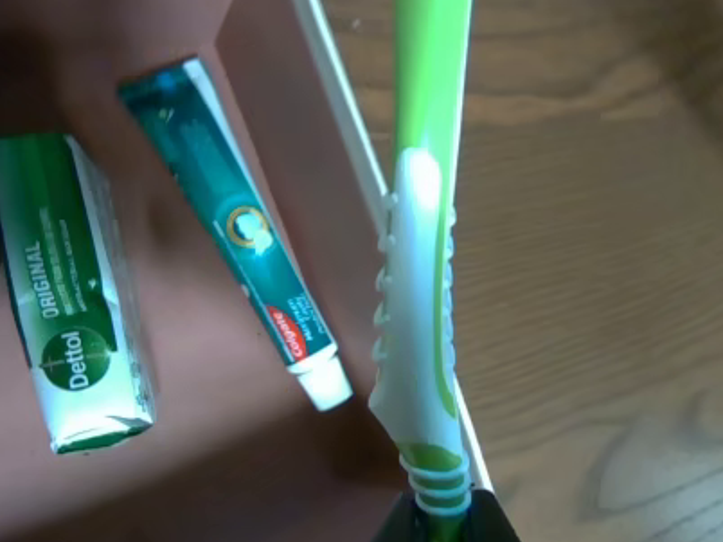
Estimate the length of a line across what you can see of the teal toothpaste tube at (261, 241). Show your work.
Real span ≈ 14.2 cm
Edge pixels: (157, 72), (350, 387)
Apparent span = √((350 − 157)² + (387 − 72)²) = 369 px
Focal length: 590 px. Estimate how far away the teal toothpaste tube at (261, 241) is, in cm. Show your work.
Distance = focal length × real span ÷ apparent span = 590 × 14.2 ÷ 369 = 22.7 cm
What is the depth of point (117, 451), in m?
0.210
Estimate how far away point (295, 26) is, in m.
0.169
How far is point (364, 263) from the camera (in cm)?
19.5
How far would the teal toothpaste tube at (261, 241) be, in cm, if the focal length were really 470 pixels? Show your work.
Distance = focal length × real span ÷ apparent span = 470 × 14.2 ÷ 369 = 18.1 cm
